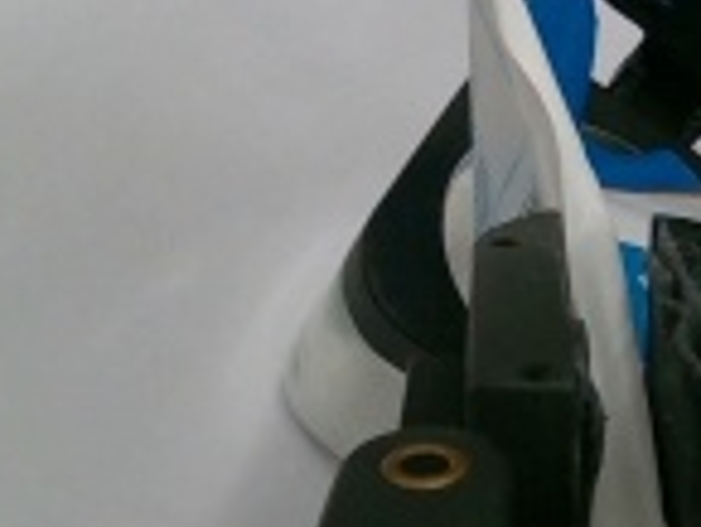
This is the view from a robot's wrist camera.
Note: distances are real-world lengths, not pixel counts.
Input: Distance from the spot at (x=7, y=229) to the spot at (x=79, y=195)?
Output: 1.8 cm
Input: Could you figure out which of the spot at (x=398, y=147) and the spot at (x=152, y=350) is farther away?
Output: the spot at (x=398, y=147)
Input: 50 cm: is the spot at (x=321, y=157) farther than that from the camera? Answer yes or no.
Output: no
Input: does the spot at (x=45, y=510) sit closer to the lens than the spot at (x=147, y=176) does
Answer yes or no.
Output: yes
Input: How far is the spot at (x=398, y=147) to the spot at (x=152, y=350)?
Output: 8.9 cm
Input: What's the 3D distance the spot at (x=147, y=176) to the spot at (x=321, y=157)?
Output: 4.5 cm
